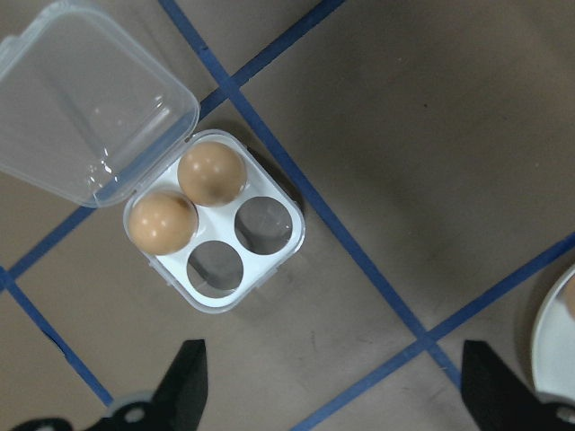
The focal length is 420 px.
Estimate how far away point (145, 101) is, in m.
0.305
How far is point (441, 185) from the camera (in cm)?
29.9
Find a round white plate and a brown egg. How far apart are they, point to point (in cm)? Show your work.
Round white plate: pixel (553, 332), depth: about 29.8 cm
Brown egg: pixel (212, 175), depth: about 25.2 cm
Gap across the image: about 26.0 cm
Depth gap = 29.8 - 25.2 = 4.6 cm
Total distance = sqrt(gap across the image^2 + depth gap^2) = sqrt(26.0^2 + 4.6^2) = 26.4 cm
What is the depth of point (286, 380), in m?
0.329
